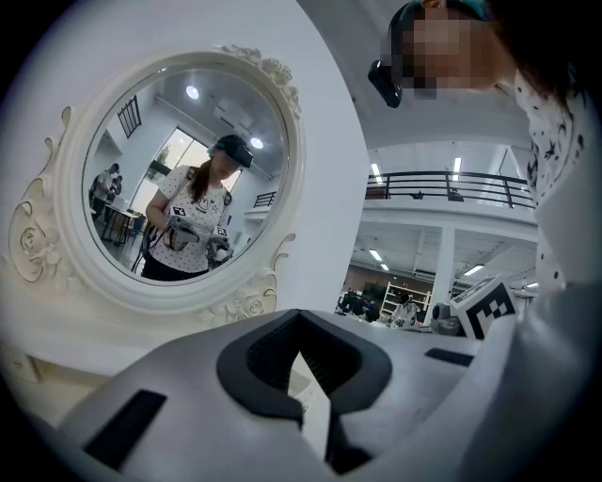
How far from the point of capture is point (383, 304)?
4.872 metres

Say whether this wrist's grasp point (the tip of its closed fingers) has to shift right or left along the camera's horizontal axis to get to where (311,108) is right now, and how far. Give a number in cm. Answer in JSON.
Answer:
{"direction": "right", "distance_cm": 3.2}

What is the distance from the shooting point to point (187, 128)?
21.6 cm

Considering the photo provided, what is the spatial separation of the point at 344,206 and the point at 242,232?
533 mm

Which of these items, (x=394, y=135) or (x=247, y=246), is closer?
(x=247, y=246)

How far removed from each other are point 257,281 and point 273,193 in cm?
24.4

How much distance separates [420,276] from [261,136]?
627.5 centimetres

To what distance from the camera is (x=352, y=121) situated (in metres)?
0.692

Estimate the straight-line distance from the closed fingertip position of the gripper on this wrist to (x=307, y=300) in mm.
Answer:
469

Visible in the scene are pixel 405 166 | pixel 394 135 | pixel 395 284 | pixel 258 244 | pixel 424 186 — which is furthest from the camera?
pixel 395 284

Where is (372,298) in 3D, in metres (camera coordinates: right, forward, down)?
(2.823, 4.985, 2.270)

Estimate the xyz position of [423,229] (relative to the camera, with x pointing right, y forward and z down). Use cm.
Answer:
(229.2, 216.3, -21.6)

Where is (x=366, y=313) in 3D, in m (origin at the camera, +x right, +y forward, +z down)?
(2.431, 4.663, 2.672)

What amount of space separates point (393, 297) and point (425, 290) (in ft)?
4.243

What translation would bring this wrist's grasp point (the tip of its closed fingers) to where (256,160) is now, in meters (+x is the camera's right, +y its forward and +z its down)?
(-0.125, 0.228, -0.266)

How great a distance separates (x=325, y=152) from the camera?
497 millimetres

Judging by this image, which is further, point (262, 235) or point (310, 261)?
point (310, 261)

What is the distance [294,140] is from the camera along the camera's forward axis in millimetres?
367

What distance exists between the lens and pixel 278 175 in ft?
1.281

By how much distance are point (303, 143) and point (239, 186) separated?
234mm

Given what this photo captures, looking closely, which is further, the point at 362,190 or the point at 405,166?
the point at 405,166

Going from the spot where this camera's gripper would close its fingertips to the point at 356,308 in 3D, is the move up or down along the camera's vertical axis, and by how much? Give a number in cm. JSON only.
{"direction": "down", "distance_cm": 239.9}

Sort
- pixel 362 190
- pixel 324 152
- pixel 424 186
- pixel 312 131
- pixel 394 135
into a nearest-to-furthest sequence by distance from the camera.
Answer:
pixel 312 131
pixel 324 152
pixel 362 190
pixel 424 186
pixel 394 135

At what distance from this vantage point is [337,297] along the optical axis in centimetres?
79.5

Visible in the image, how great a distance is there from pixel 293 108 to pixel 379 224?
2863 mm

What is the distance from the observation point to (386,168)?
383.4 centimetres

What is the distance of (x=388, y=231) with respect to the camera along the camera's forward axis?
2.854 m
